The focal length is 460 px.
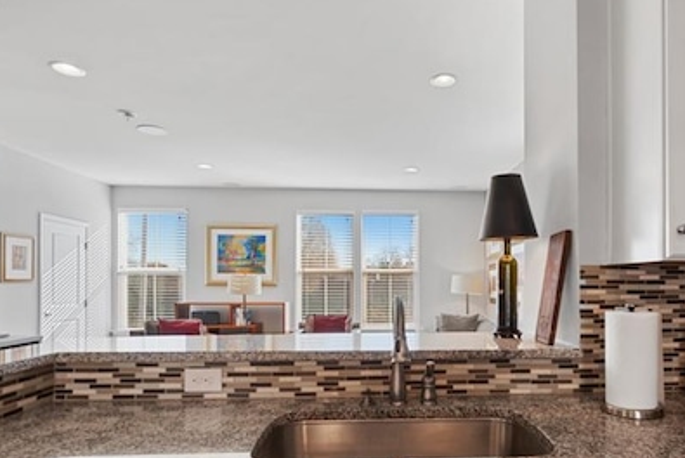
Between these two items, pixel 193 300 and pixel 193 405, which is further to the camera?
pixel 193 300

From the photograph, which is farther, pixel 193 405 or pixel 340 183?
pixel 340 183

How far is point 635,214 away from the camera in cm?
125

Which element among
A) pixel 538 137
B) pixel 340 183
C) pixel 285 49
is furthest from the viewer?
pixel 340 183

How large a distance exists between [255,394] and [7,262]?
4.56 meters

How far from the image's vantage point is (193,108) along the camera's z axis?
3813 millimetres

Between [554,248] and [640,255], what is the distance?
37cm

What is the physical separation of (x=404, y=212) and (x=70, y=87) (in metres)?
4.42

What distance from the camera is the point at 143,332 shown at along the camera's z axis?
622 centimetres

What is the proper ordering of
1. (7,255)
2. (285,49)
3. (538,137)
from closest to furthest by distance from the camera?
(538,137) → (285,49) → (7,255)

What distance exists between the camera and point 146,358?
1488 millimetres

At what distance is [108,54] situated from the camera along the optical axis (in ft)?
9.74

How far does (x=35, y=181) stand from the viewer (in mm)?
5470

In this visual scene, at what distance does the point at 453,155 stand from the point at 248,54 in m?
2.63

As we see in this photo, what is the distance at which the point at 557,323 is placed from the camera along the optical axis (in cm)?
154

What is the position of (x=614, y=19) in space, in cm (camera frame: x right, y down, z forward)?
(88, -66, 142)

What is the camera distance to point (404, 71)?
9.79ft

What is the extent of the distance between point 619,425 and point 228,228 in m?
6.27

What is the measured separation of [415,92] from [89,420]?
2772 mm

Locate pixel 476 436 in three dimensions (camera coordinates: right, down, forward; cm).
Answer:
(41, 63, 129)

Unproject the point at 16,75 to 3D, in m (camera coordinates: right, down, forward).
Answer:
(-2.07, -0.97, 3.35)

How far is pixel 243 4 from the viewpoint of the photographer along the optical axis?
7.78 feet

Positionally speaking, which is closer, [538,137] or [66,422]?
[66,422]
